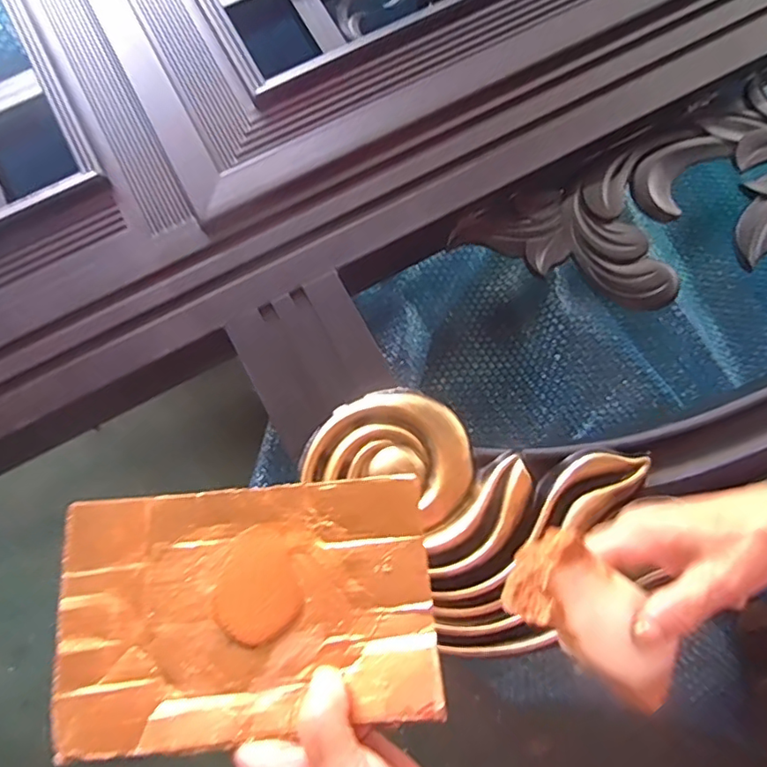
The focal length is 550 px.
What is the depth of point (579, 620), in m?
0.27
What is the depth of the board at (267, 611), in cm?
26.1
